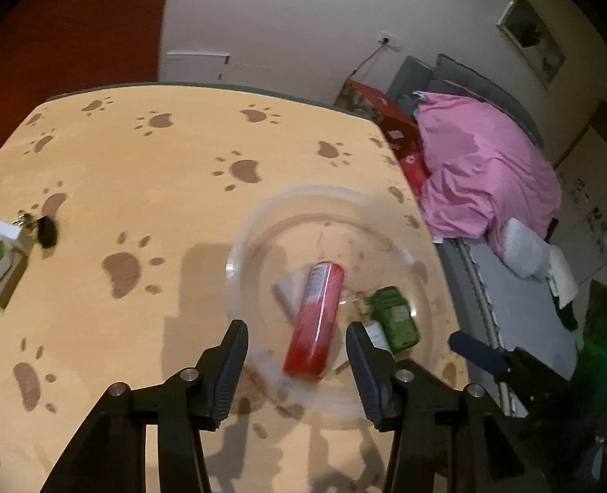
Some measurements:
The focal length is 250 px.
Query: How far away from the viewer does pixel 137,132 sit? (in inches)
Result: Around 10.5 in
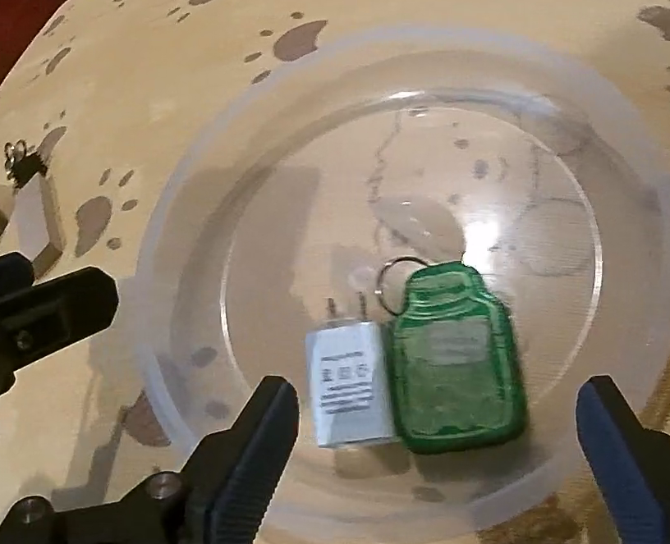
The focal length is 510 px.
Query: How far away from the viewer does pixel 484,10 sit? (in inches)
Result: Around 10.4 in
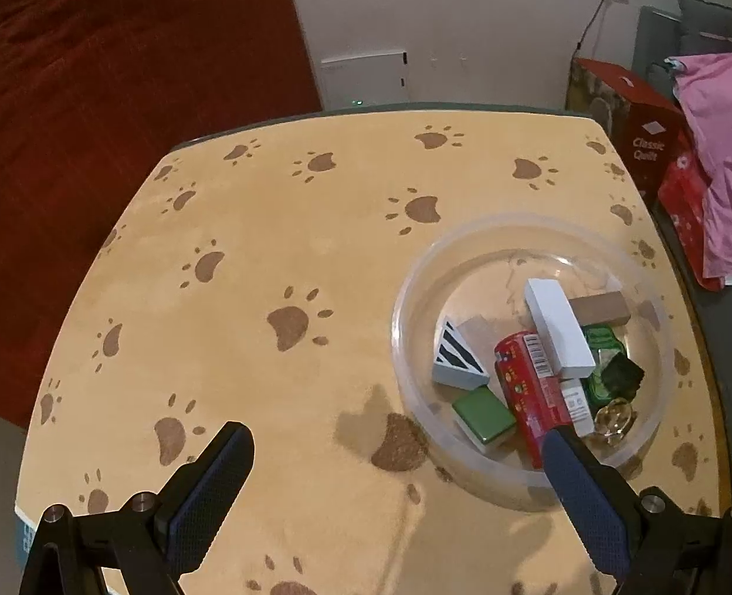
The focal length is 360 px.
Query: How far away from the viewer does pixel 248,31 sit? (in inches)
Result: Around 34.4 in
